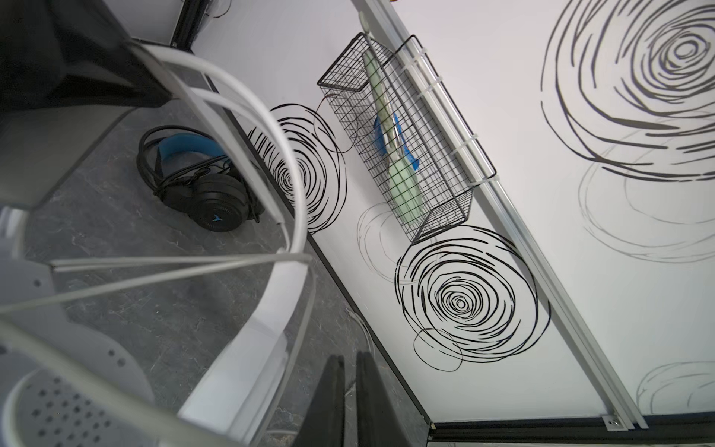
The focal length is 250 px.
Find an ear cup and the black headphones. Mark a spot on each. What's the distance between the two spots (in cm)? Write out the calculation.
Ear cup: at (219, 210), depth: about 42.4 cm
Black headphones: at (207, 190), depth: about 40.8 cm
Offset across the image: about 3.2 cm
Depth offset = 42.4 - 40.8 = 1.6 cm
Straight-line distance = sqrt(offset across the image^2 + depth offset^2) = sqrt(3.2^2 + 1.6^2) = 3.6 cm
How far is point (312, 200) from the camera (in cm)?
66.7
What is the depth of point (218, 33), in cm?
63.7
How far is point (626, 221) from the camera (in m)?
0.392
